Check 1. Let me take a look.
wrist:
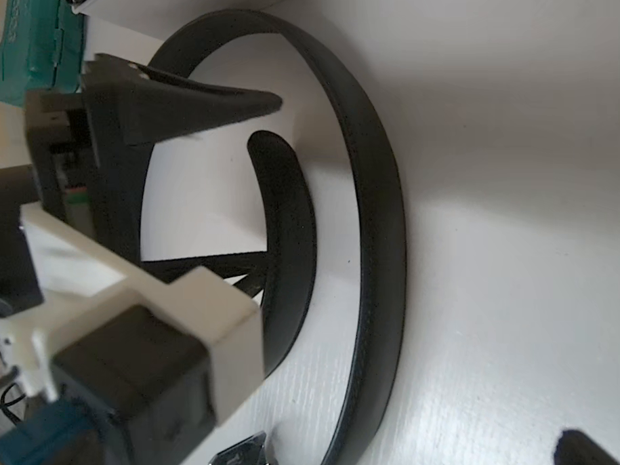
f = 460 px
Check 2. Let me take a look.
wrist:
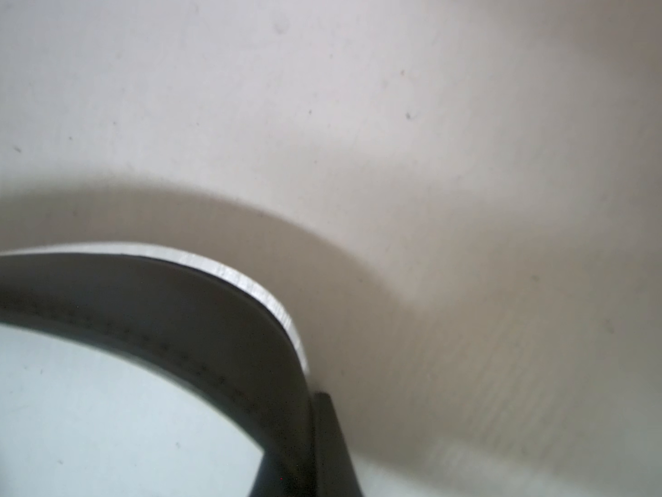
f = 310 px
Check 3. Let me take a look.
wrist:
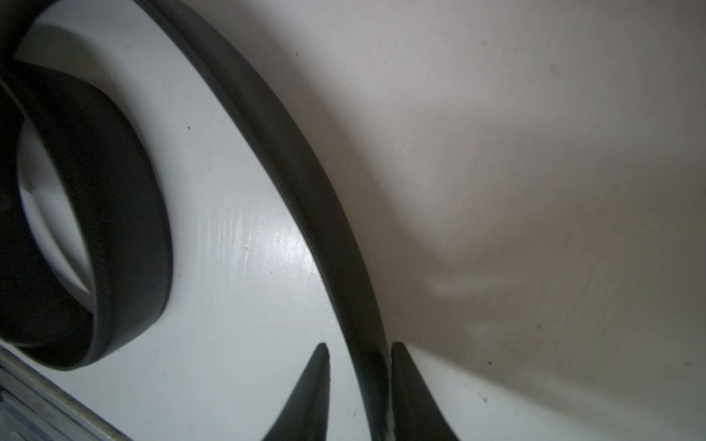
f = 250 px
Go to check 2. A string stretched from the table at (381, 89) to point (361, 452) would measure 4.2 inches.
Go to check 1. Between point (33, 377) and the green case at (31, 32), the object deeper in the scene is the green case at (31, 32).
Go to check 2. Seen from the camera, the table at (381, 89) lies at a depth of 3.2 inches.
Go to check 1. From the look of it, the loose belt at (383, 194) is 8.1 inches from the camera.
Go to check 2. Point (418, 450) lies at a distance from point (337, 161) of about 3.6 inches.
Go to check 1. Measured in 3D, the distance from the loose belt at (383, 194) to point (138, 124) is 4.4 inches.
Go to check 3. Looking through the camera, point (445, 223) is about 3.8 inches away.
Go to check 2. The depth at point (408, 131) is 3.3 inches.
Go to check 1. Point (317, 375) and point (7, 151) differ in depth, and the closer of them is point (317, 375).
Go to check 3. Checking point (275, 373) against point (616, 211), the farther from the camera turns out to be point (275, 373).
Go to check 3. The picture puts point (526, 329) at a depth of 3.8 inches.
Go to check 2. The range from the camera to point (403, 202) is 3.5 inches.
